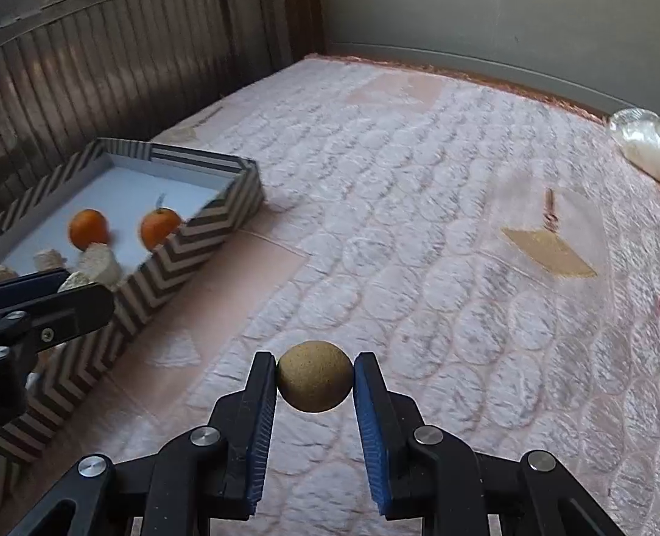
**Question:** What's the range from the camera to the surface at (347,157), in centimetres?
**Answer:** 32.2 centimetres.

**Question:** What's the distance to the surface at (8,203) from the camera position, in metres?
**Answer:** Estimated at 0.341 metres.

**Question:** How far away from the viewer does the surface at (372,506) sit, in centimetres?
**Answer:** Around 13.2 centimetres.

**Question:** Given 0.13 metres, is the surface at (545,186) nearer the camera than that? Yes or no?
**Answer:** no

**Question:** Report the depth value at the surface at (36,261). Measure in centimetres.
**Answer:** Approximately 21.3 centimetres.

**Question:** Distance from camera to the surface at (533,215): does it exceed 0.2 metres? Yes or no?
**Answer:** yes

